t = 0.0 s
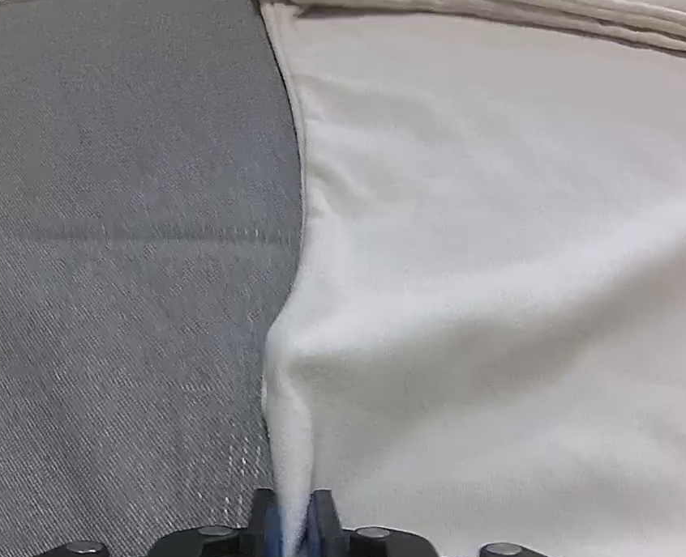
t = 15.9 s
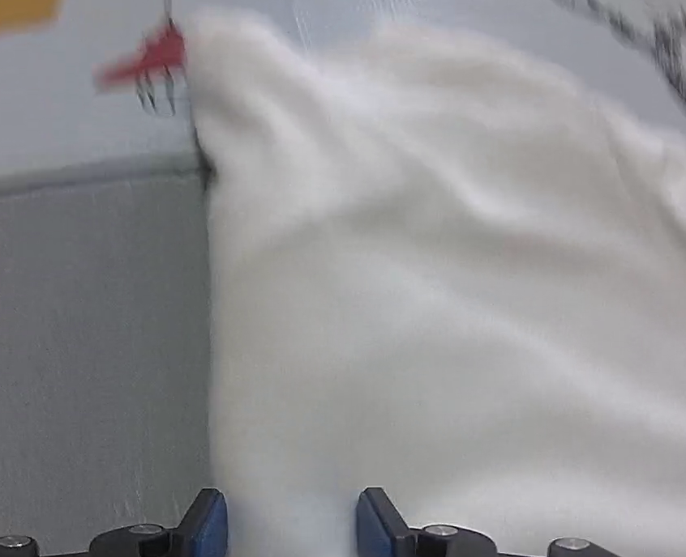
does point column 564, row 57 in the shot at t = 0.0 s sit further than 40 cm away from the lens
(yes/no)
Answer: No.
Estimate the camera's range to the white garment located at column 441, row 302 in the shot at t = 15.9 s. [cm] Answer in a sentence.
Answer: That's 18.1 cm.
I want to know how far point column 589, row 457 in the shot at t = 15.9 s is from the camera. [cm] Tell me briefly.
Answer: 17.0 cm from the camera.
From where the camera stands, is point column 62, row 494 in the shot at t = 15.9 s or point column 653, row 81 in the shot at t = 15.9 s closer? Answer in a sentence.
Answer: Point column 62, row 494 in the shot at t = 15.9 s is nearer the lens.
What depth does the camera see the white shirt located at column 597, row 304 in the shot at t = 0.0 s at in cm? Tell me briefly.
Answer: About 20.8 cm from the camera.
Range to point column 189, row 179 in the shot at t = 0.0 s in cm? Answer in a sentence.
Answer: I'd estimate 23.6 cm.
